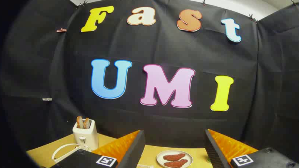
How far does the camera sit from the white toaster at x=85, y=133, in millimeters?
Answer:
That's 528 mm.
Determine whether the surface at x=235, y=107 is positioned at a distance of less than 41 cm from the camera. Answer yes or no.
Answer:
No.
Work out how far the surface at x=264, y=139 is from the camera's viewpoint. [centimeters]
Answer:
Approximately 51.3 cm.
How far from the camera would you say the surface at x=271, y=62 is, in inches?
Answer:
23.6 in or so.
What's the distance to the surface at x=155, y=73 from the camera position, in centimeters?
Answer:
Estimated at 79.3 cm.
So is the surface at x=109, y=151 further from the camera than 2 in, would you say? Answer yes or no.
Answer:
Yes.
